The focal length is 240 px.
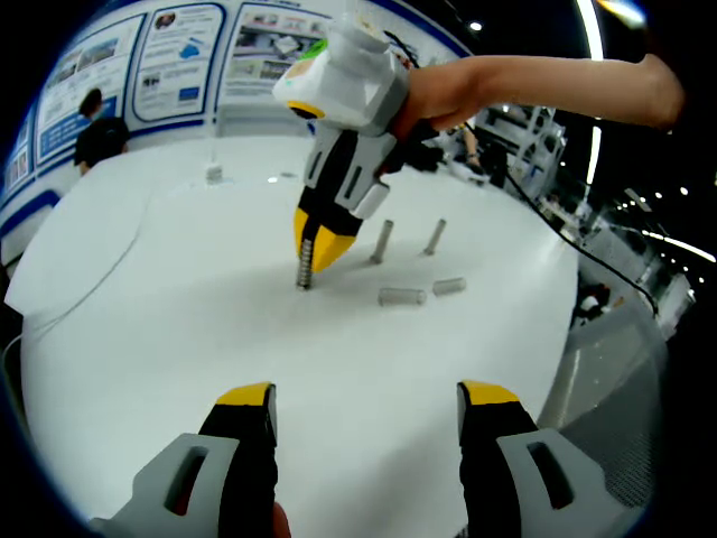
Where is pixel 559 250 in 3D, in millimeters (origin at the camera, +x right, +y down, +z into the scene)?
(827, -101, 742)

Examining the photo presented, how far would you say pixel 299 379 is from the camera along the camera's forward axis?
16.0 cm

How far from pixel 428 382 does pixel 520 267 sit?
396 millimetres

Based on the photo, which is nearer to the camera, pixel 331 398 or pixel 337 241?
pixel 331 398

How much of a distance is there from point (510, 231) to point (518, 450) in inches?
29.31

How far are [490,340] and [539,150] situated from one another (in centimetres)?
347.9

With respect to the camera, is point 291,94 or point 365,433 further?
point 365,433

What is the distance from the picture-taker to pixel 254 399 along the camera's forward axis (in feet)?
0.24

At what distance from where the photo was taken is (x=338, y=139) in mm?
165

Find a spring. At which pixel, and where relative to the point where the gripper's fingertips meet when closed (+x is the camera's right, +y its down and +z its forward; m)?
(305,271), offset (-0.058, -0.061, 0.104)

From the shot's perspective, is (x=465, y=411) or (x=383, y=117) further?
(x=383, y=117)

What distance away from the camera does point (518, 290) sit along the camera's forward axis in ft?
1.16

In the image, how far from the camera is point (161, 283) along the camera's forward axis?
0.18 metres

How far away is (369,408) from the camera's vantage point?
0.16 metres

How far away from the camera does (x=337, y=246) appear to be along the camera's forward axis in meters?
0.19

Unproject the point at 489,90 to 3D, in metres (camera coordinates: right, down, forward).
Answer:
(0.104, -0.151, 0.130)

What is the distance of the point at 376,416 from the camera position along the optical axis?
151 mm

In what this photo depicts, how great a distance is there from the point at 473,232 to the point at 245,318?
492 mm
